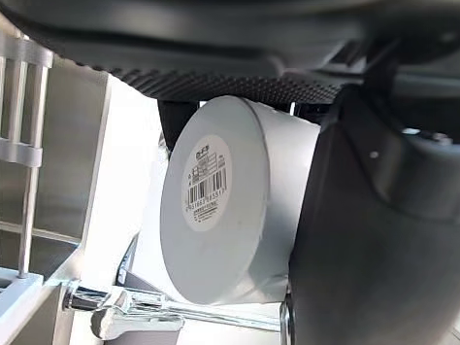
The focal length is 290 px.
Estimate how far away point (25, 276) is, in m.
0.27
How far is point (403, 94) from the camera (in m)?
0.05
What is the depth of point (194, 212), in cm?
9.3
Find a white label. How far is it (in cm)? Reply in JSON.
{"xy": [207, 179], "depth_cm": 9.0}
